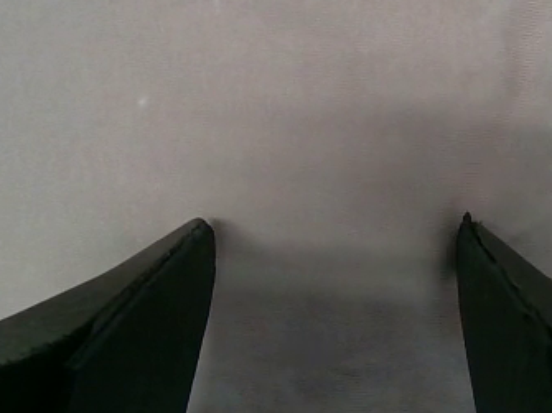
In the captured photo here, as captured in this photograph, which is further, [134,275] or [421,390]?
[421,390]

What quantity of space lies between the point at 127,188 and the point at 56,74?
32mm

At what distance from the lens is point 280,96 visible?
5.98 inches

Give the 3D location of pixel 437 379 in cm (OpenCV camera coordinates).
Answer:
(3.9, 4.1, 15.2)

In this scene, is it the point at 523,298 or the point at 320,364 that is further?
the point at 320,364

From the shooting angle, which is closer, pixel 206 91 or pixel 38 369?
pixel 38 369

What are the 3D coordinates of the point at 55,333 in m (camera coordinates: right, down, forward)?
(-0.028, 0.016, 0.087)

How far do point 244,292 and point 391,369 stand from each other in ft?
0.13

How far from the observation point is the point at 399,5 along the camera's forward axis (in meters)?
0.14

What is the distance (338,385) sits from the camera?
15.7 cm

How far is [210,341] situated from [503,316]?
0.08 metres

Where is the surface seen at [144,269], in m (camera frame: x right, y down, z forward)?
(-0.022, 0.011, 0.115)

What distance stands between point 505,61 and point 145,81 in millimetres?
85

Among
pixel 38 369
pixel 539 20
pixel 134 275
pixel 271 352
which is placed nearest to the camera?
pixel 38 369

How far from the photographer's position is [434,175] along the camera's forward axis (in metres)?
0.15

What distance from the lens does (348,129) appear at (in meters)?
0.15

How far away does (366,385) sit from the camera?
15.6cm

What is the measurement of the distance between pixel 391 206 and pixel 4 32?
0.338 feet

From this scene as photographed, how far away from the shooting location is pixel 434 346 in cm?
15.2

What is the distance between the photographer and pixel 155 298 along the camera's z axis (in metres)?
0.11

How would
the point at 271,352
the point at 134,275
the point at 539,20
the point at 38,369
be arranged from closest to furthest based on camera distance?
the point at 38,369, the point at 134,275, the point at 539,20, the point at 271,352

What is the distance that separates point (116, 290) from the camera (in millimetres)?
105

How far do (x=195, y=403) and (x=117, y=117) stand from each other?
72mm
